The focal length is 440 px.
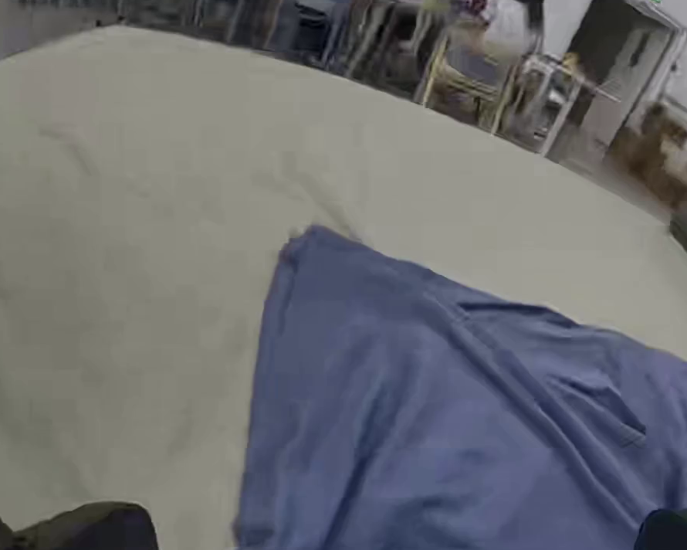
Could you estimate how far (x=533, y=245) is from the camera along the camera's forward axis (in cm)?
79.4

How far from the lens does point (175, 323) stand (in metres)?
0.40

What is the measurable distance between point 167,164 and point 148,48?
2.427ft

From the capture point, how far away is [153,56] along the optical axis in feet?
3.37

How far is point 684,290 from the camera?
95.2cm

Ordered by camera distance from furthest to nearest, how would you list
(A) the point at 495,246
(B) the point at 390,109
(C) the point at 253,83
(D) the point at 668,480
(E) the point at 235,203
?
1. (B) the point at 390,109
2. (C) the point at 253,83
3. (A) the point at 495,246
4. (E) the point at 235,203
5. (D) the point at 668,480

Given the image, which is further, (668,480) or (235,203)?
(235,203)

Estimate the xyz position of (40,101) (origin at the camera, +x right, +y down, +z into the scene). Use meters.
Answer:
(-0.581, -0.330, 0.673)

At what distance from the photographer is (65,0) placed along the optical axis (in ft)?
12.73

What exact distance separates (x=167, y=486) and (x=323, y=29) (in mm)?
3296

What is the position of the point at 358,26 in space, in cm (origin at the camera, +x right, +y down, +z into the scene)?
(7.4, -204.5, 326.3)

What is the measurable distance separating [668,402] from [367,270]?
0.46 meters

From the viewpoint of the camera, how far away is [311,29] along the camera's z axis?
3.07 metres

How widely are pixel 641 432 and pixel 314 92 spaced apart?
42.28 inches

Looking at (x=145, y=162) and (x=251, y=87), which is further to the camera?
(x=251, y=87)

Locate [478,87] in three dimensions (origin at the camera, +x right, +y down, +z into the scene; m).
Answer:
(0.863, -1.254, 2.646)

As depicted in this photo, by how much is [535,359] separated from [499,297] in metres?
0.14

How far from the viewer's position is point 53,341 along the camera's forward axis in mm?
337

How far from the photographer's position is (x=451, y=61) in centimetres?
259.1

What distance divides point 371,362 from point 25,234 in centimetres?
41.3

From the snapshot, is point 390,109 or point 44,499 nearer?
point 44,499

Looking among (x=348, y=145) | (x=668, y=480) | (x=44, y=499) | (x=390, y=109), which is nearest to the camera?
(x=44, y=499)

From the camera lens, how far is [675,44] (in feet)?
14.77
